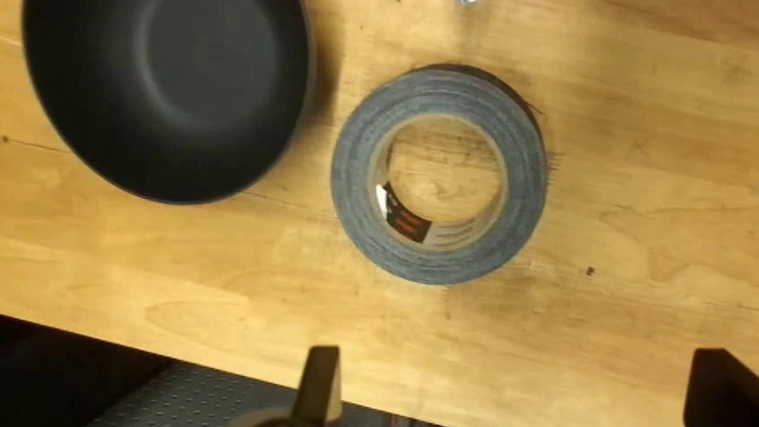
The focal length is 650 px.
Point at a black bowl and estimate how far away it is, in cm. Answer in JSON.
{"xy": [162, 75], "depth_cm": 42.6}
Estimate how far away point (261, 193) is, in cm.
45.5
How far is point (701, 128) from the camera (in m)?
0.39
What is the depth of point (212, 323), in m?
0.50
